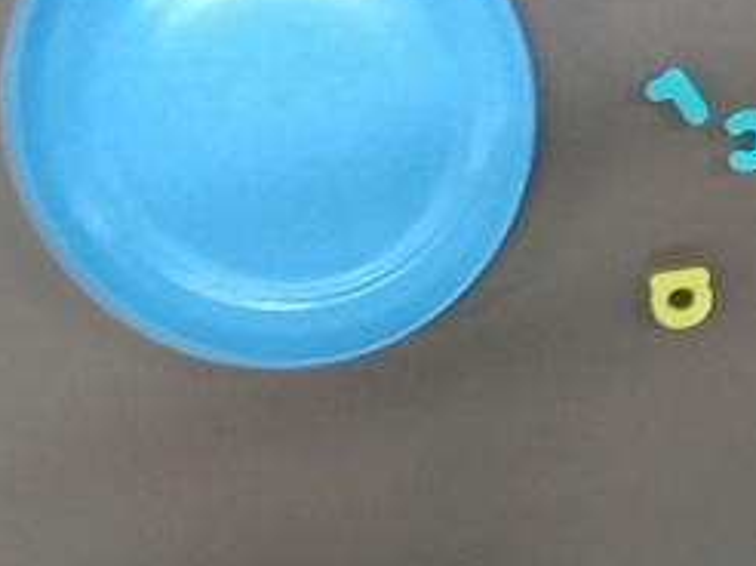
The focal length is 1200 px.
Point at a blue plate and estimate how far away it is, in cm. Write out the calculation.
Position in the image: (268, 109)
Edge pixels: (1, 106), (536, 106)
Size in the image = 536 - 1 = 535 px
Actual size ~ 19.8 cm
Depth = focal length * actual size / size in the image = 1200 * 19.8 / 535 = 44.4 cm
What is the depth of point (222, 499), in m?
0.514
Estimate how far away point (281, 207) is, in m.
0.472
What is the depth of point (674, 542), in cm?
52.7
